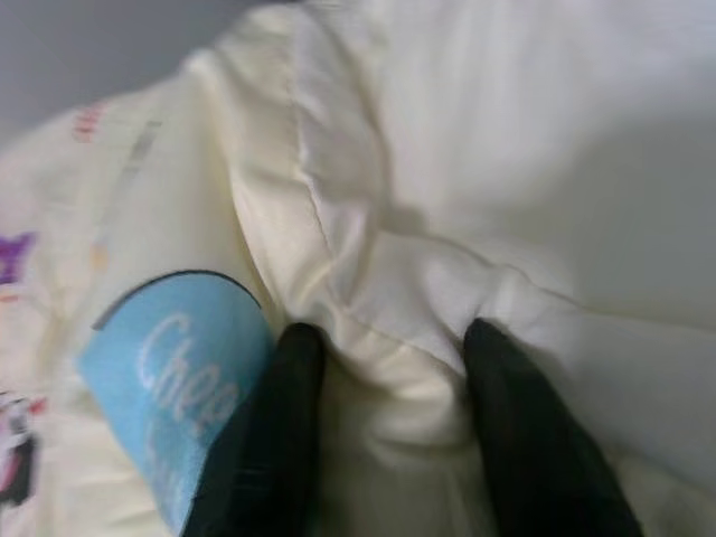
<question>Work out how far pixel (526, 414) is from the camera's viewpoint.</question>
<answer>0.072 meters</answer>
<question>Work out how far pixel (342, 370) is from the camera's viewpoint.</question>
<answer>0.096 meters</answer>
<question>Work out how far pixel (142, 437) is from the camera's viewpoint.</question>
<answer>0.084 meters</answer>
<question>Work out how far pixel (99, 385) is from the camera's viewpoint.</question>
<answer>0.094 meters</answer>
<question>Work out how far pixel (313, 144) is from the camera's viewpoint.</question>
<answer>0.118 meters</answer>
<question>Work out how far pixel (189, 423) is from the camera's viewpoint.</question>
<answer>0.082 meters</answer>
